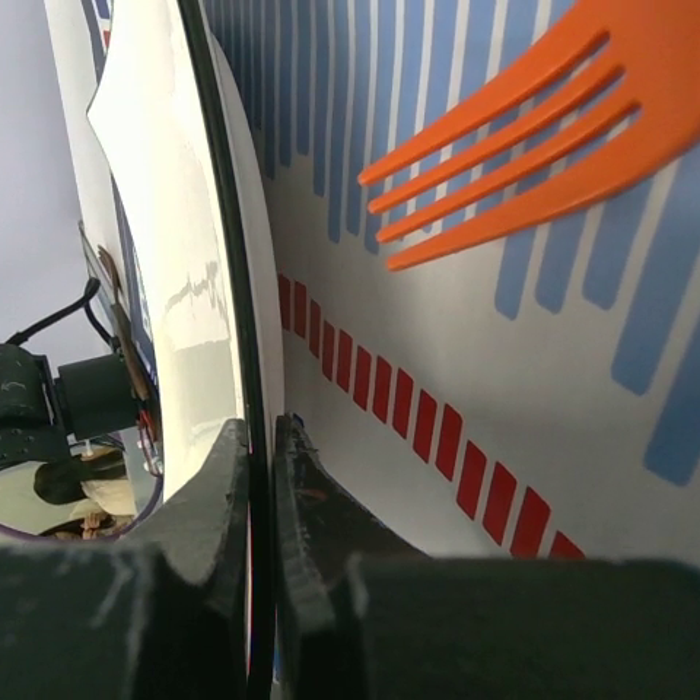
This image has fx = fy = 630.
Suppose the arm on whichever side of the frame is closer handles the plate located at x=165, y=219. Is that the right-side arm? no
If a tool sits on the right side of the fork located at x=674, y=85 in the camera's view and pushes it sideways, will the fork located at x=674, y=85 move away from the gripper? no
